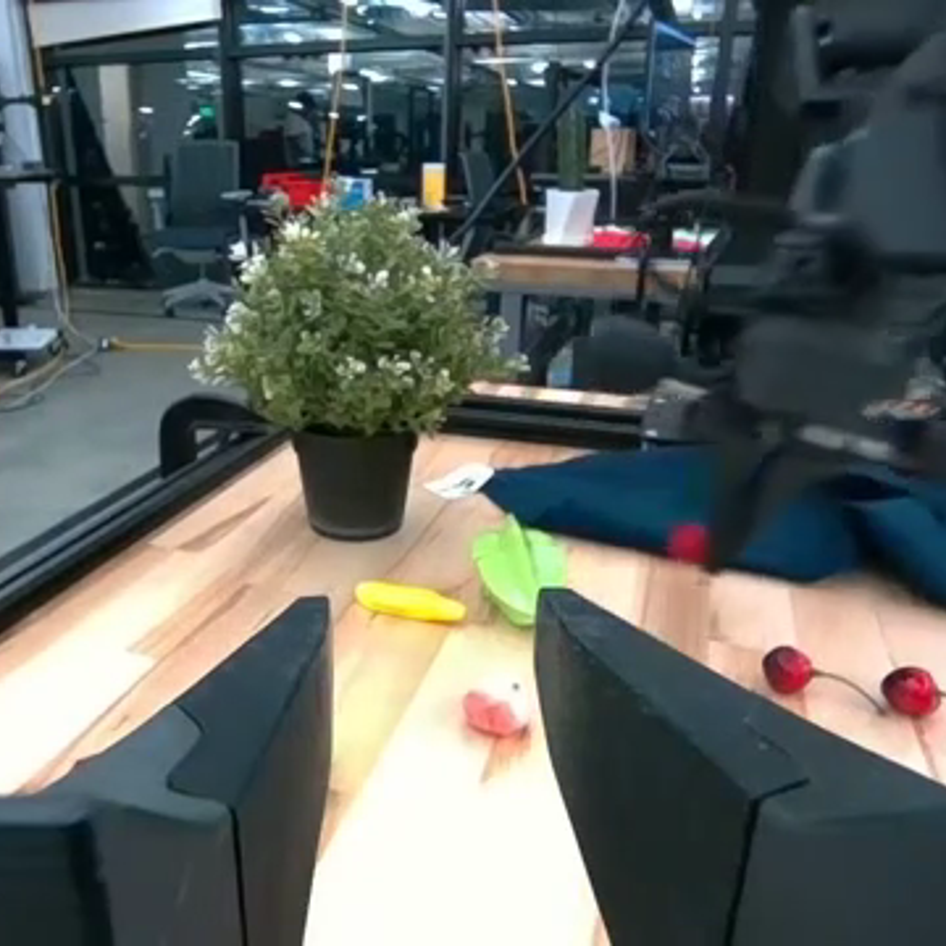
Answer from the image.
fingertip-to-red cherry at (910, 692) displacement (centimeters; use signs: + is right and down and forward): [24.4, 16.6, 23.3]
